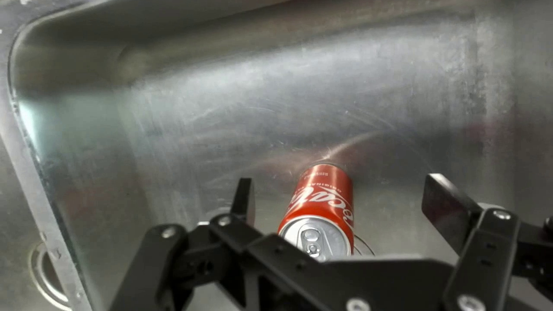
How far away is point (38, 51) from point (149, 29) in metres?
0.082

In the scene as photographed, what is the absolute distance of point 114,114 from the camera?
312 mm

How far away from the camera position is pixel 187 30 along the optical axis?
0.972ft

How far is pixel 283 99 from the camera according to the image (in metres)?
0.306

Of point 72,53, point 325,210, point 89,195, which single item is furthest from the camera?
point 89,195

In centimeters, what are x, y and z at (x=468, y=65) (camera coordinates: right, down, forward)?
(15.7, -7.2, 26.2)

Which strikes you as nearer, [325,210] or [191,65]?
[325,210]

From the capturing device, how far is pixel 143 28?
0.263 m

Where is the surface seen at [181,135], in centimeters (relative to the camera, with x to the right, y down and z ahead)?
(-10.6, -1.8, 33.9)

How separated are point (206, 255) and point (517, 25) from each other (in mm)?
273

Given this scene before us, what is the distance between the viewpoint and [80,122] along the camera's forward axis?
0.893 feet

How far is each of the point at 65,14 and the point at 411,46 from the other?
25.7 centimetres

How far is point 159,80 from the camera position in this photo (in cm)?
32.2

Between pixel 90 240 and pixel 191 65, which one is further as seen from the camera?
pixel 191 65

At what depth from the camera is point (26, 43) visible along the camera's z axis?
216 mm

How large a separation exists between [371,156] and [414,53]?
98mm

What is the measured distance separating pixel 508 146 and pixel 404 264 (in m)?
0.244

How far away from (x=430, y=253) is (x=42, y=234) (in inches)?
13.81

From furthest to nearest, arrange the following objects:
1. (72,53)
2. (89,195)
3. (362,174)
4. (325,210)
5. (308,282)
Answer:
(362,174) → (89,195) → (72,53) → (325,210) → (308,282)

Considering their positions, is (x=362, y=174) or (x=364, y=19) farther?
(x=362, y=174)

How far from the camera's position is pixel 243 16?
0.286 m

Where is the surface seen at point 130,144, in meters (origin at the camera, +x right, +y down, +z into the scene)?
(-0.155, -0.007, 0.328)

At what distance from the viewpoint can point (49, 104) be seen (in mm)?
245
